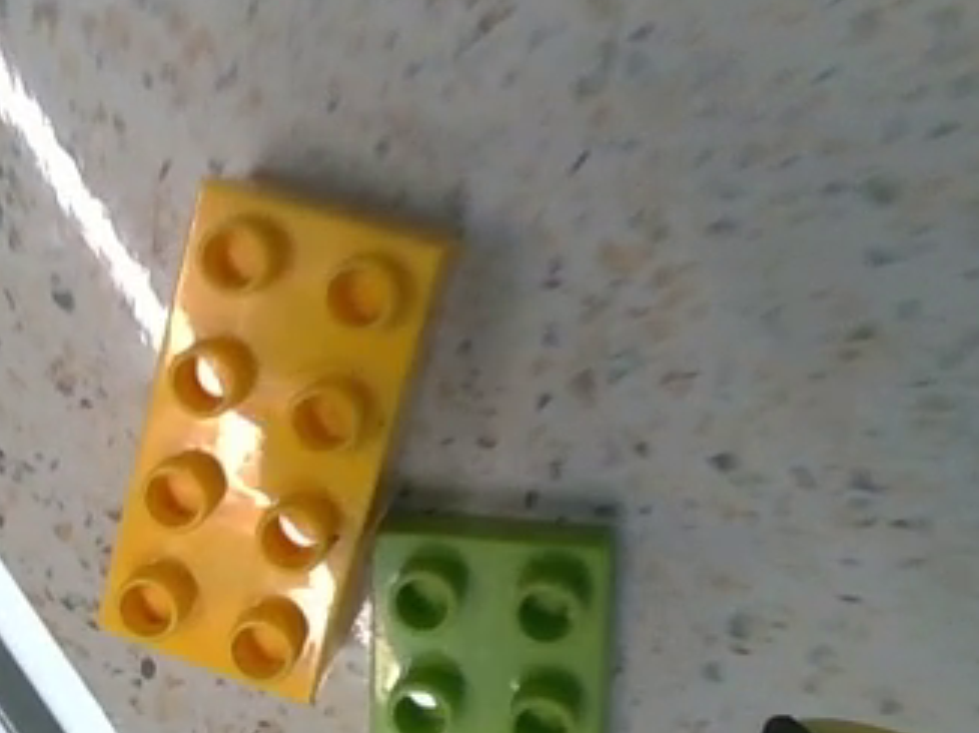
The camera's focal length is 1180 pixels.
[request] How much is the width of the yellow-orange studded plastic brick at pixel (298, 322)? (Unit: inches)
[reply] ~1.2 in
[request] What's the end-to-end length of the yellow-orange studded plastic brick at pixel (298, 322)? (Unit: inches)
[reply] ~2.5 in
